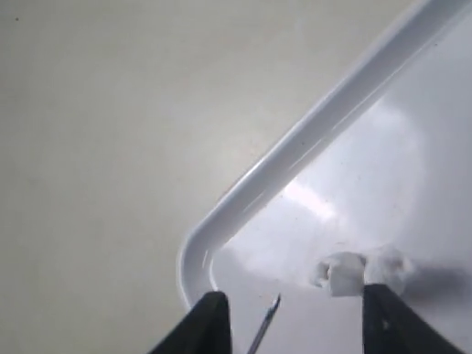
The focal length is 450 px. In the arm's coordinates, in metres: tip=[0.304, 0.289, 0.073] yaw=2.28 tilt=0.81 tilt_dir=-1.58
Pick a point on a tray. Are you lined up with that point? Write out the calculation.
Tray: pixel (444, 153)
Spot straight below the gripper: (418, 307)
Offset right in the picture ≈ 0.012 m
Offset up in the picture ≈ 0.063 m
Picture right, in the arm's axes = (cos(yaw), sin(yaw)) = (cos(2.28), sin(2.28)) = (-0.651, 0.759)
Picture up, in the arm's axes = (-sin(yaw), cos(yaw)) = (-0.759, -0.651)
Move = offset right × picture right + offset up × picture up = 0.012 × (-0.651, 0.759) + 0.063 × (-0.759, -0.651) = (-0.056, -0.032) m
Goal = tip + move = (0.304, 0.289) + (-0.056, -0.032) = (0.248, 0.257) m
Length of the move = √((-0.056)² + (-0.032)²) = 0.064 m
Lined up (within 0.02 m)? 0.064 ≥ 0.02, so no
